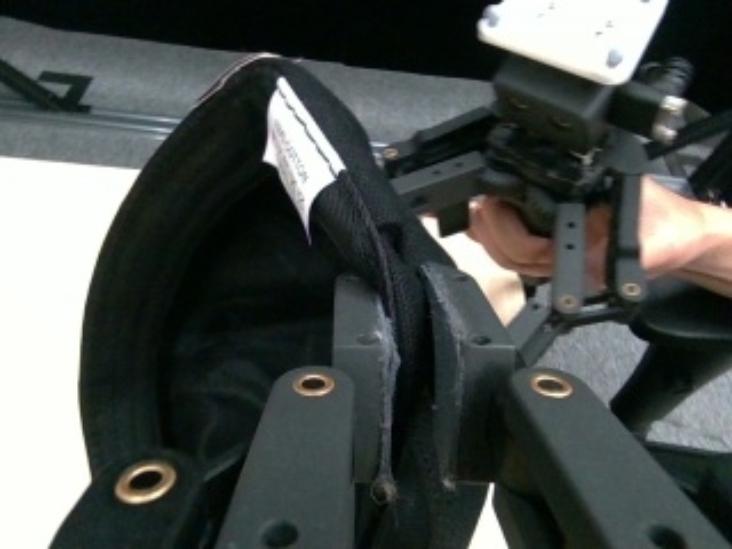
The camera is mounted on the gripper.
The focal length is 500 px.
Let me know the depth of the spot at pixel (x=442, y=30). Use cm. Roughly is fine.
112 cm

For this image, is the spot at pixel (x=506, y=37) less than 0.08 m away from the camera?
No

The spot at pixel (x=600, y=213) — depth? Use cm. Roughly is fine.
22 cm

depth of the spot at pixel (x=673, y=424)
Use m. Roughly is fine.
1.06 m

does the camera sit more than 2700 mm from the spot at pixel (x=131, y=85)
No

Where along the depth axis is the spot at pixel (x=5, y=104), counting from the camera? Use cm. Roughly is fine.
126 cm

